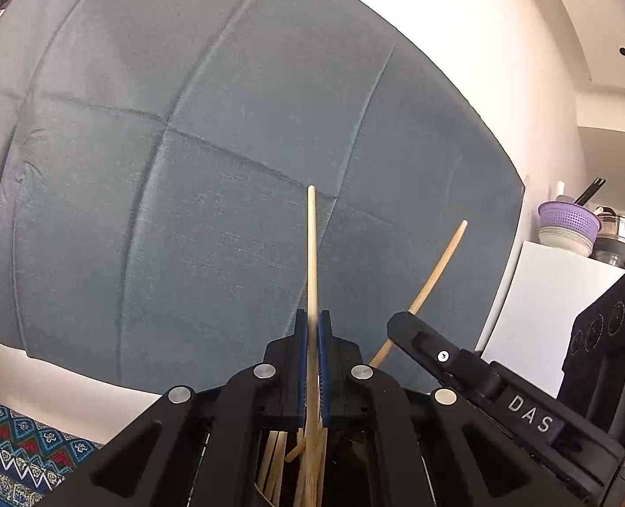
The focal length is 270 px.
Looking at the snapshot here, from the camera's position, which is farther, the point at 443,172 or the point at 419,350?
the point at 443,172

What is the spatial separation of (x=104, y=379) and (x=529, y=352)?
91.9cm

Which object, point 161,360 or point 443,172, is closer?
point 161,360

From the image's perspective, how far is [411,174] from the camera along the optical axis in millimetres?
371

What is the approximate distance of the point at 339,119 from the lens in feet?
0.987

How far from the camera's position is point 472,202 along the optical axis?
0.464 metres

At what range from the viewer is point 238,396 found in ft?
0.219

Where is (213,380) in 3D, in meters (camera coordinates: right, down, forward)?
(-0.126, 0.163, 0.306)

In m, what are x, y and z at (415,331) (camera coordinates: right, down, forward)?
(0.056, 0.043, 0.138)

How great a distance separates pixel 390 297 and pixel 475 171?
0.309m

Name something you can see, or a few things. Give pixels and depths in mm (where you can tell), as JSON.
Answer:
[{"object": "dusty blue-grey cloth", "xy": [178, 162], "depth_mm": 232}, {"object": "white wall", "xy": [465, 73], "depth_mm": 388}, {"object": "lilac colander", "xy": [569, 219]}, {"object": "tablecloth", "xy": [7, 440]}]

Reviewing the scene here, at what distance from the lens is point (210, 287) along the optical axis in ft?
0.907

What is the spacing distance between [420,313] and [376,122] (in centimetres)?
32.7

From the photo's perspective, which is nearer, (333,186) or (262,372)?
(262,372)

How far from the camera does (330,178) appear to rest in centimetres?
31.2

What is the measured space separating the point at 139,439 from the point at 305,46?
0.364 metres

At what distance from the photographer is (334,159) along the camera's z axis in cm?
30.9

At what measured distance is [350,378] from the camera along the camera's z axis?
76 mm
